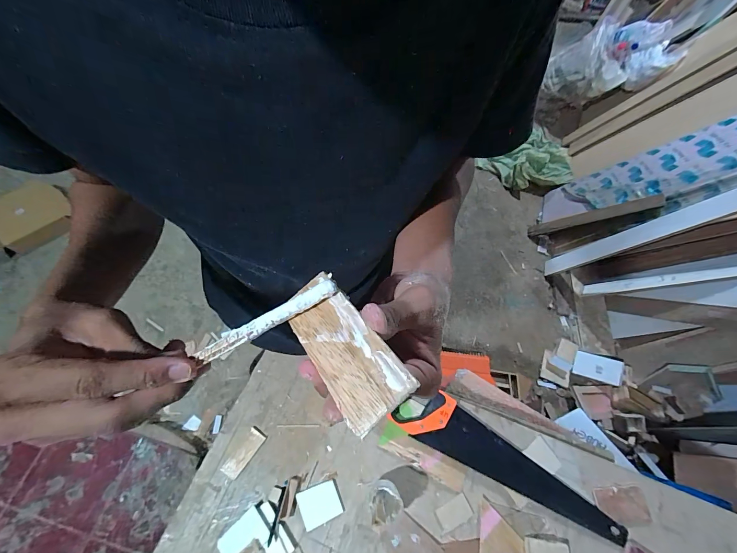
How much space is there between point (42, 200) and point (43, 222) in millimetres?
106

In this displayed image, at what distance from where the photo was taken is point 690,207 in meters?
1.21

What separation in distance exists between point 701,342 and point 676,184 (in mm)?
631

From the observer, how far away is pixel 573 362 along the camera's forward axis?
4.720 ft

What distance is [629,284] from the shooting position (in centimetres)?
143.4

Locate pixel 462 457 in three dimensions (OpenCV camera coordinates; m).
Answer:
(0.196, 0.379, 0.670)

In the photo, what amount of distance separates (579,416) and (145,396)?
1564 mm

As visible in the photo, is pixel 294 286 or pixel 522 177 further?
pixel 522 177

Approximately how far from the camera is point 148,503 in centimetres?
105.9

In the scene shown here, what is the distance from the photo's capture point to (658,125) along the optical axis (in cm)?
145.7

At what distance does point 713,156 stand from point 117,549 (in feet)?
8.15

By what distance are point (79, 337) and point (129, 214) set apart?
0.21m

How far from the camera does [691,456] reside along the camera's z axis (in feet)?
3.86

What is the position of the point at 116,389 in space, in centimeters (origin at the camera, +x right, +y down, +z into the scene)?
(-13.7, 6.1, 17.4)

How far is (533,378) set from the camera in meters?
1.45

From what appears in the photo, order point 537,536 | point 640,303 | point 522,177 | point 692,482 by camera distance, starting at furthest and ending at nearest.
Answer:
point 522,177 → point 640,303 → point 692,482 → point 537,536

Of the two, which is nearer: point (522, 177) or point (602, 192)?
point (602, 192)

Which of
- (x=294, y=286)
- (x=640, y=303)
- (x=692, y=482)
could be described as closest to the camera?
(x=294, y=286)

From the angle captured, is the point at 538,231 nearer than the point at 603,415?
No

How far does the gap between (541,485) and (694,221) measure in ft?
3.93

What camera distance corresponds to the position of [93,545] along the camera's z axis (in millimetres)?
1007

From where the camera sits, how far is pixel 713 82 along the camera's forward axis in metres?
1.36

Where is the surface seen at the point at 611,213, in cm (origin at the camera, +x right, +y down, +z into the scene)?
(110.8, -28.7, 146.0)
